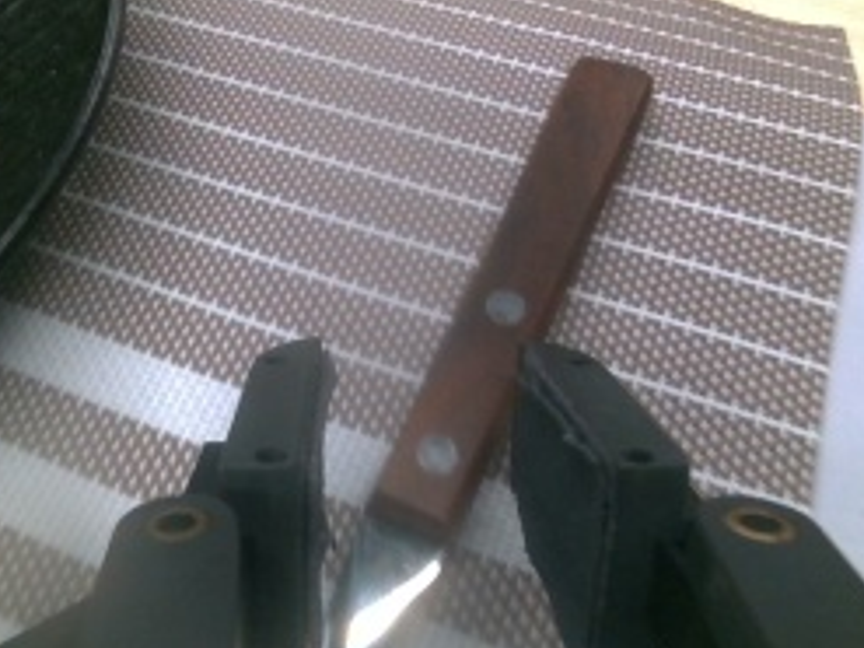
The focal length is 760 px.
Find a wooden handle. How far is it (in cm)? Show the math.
Location: (578, 155)
Edges: (474, 278), (553, 314)
Apparent size = √((553 − 474)² + (314 − 278)²) = 87 px
Actual size ≈ 1.4 cm
Depth = focal length × actual size ÷ apparent size = 760 × 1.4 ÷ 87 = 12.2 cm
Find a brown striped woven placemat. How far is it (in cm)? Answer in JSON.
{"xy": [278, 208], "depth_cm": 14.0}
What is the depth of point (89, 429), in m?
0.120
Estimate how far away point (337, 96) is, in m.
0.153
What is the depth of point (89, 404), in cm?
12.2
